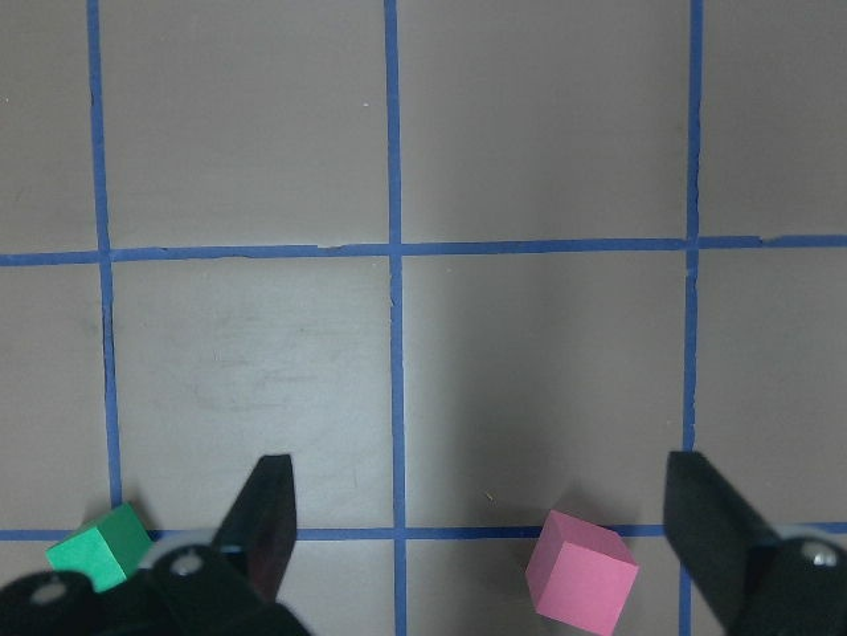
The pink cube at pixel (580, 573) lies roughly 35.1 cm from the fingertips.
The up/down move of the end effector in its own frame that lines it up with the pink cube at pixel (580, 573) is 21.1 cm down.
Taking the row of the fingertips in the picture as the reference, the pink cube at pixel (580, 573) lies below it.
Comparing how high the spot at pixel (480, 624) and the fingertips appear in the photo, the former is lower.
